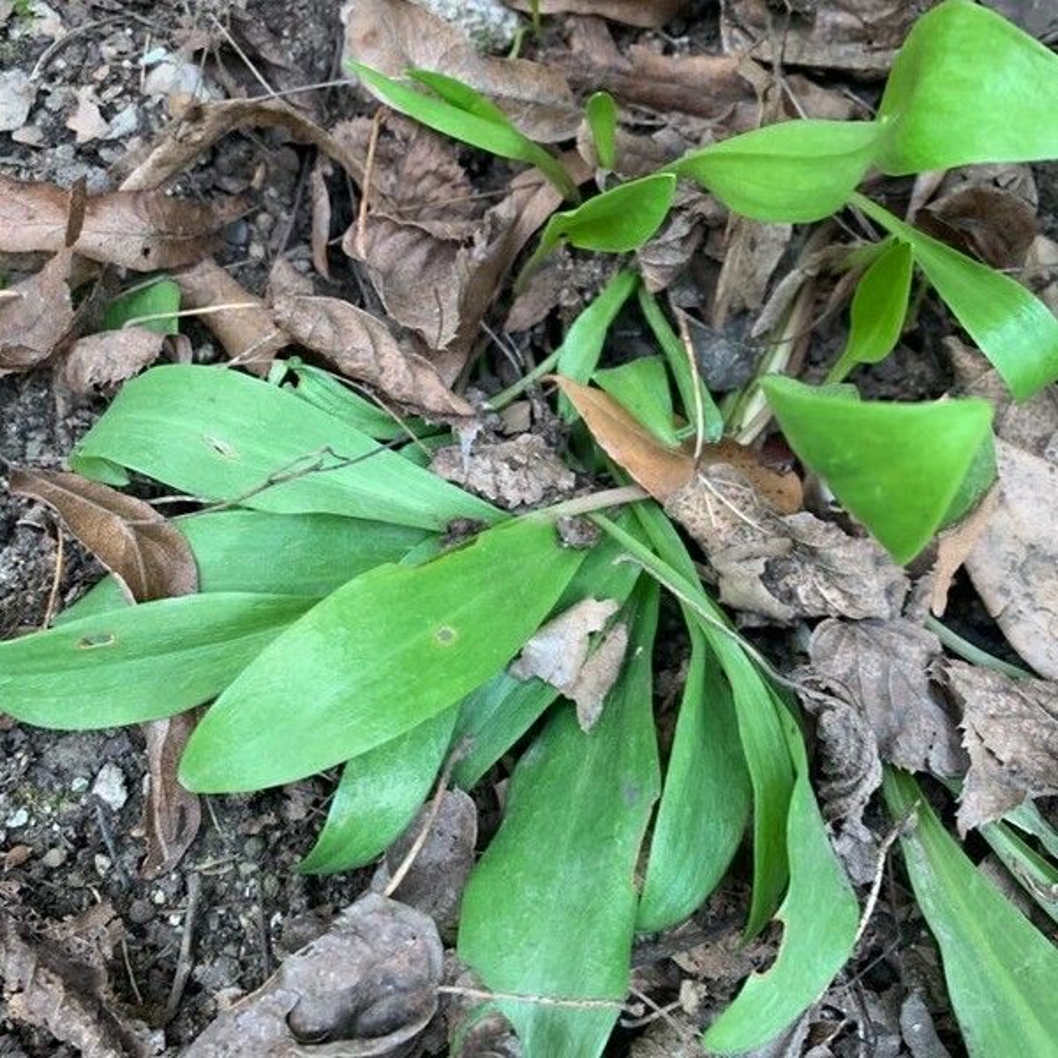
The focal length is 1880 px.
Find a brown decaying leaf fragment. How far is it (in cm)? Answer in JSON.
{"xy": [367, 353], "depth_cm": 54.4}
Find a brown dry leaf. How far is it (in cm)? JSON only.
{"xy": [783, 554], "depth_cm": 52.8}
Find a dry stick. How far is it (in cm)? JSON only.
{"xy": [184, 949], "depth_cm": 50.5}
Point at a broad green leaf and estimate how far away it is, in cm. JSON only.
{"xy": [568, 864], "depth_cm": 50.0}
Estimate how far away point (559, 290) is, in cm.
57.2
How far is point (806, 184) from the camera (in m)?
0.47
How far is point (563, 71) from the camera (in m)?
0.60
